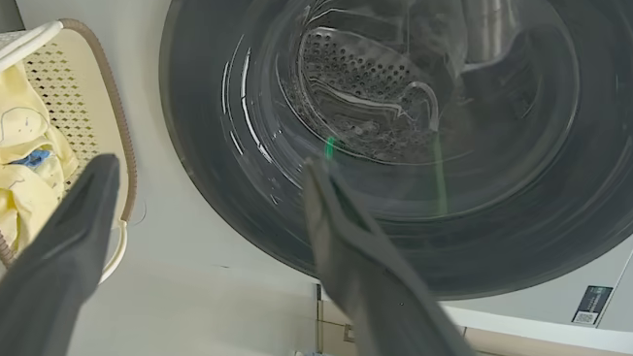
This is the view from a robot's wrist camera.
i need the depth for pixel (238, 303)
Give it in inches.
Around 69.6 inches.

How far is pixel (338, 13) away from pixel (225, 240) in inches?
Straight line: 13.4 inches.

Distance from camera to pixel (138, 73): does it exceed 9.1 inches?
Yes.

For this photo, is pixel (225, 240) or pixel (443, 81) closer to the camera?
Pixel (443, 81) is closer to the camera.

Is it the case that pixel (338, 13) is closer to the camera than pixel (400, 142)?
Yes.

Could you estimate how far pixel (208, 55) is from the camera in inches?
Its depth is about 17.7 inches.

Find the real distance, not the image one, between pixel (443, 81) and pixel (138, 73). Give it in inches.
I get 13.0 inches.

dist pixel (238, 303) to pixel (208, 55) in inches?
approx 56.8 inches

